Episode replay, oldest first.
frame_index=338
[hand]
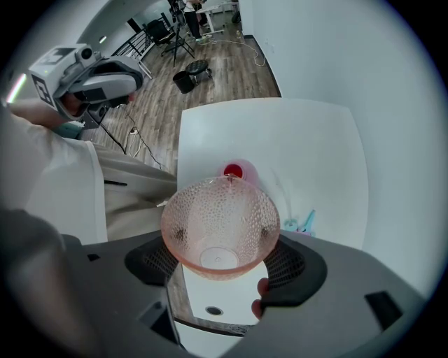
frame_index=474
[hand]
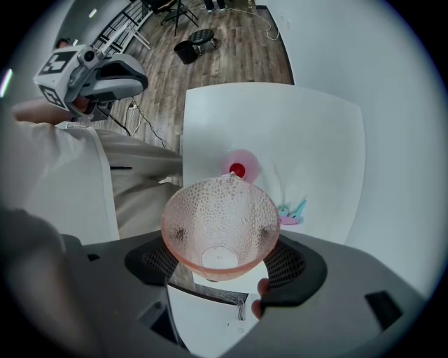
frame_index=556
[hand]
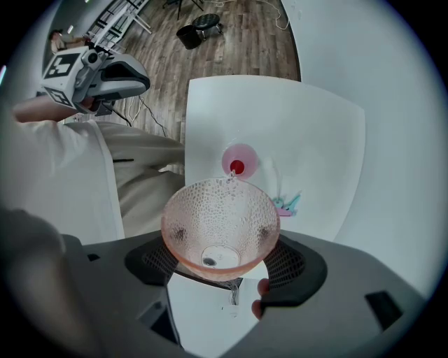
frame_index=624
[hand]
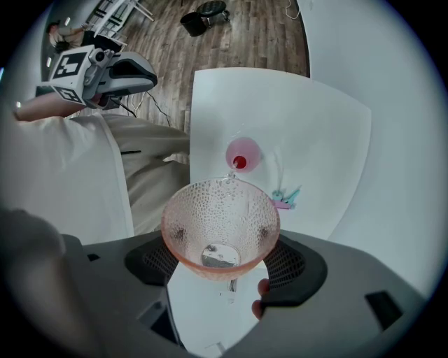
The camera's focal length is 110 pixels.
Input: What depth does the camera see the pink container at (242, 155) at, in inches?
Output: 6.2 inches
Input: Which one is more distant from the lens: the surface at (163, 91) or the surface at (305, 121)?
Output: the surface at (163, 91)
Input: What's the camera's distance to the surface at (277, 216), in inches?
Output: 2.7 inches
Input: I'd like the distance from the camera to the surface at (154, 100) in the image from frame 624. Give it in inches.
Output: 41.7 inches
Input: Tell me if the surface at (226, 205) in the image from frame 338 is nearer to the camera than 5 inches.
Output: yes
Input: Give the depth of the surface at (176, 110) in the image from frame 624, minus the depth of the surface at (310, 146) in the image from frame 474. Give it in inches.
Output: 32.3 inches
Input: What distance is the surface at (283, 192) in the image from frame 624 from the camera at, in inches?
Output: 11.7 inches
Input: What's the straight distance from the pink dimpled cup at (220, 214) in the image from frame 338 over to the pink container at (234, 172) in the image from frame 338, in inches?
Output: 1.9 inches
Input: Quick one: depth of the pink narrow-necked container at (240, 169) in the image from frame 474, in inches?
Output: 5.3 inches
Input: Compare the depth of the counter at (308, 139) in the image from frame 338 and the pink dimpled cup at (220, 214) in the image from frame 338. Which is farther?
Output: the counter
